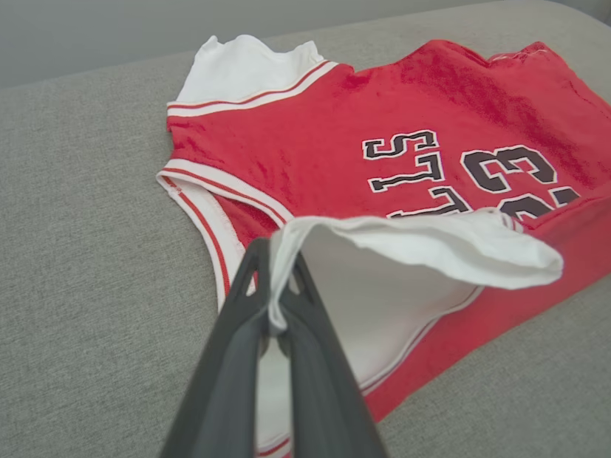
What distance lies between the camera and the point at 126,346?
0.19 metres

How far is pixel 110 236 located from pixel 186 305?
0.07m

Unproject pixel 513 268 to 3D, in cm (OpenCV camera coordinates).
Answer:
(7.1, 1.4, 13.3)

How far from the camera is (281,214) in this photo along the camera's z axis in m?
0.24

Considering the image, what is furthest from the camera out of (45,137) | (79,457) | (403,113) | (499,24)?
(499,24)

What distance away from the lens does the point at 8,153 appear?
247 mm

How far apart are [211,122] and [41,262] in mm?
159

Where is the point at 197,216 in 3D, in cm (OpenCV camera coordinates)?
(-7.2, -0.9, 23.5)

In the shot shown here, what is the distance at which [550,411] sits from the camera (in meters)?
0.22

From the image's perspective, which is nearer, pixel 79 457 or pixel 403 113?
pixel 79 457

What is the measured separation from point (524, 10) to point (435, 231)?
1.962 feet

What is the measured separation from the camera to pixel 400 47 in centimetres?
41.1

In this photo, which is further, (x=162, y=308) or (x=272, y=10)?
(x=272, y=10)

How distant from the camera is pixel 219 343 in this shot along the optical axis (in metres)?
0.07

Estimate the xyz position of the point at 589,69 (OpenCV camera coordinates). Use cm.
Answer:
(32.8, -18.5, 44.2)

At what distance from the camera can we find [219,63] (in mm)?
337

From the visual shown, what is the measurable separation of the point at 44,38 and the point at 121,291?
0.49 meters

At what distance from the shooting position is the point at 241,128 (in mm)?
283

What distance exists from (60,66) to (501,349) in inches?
25.82

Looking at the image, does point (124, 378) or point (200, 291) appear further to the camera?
point (200, 291)

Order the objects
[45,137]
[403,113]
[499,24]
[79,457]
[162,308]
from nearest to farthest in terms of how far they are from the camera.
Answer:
1. [79,457]
2. [162,308]
3. [45,137]
4. [403,113]
5. [499,24]

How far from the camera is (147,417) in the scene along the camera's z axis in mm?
173

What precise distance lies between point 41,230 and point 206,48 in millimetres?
240
